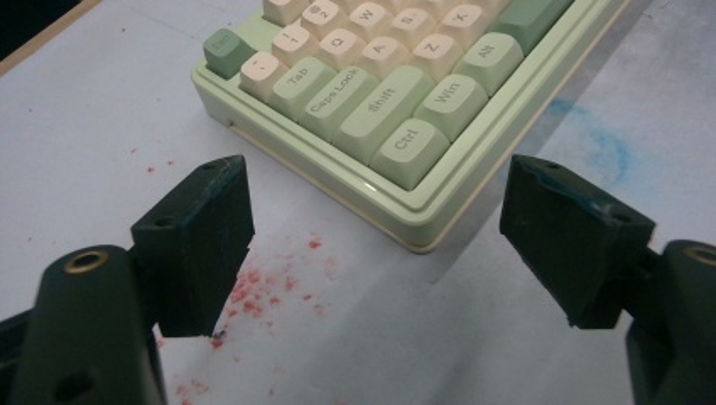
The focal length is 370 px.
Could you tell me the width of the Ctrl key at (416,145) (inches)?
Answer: about 0.8 inches
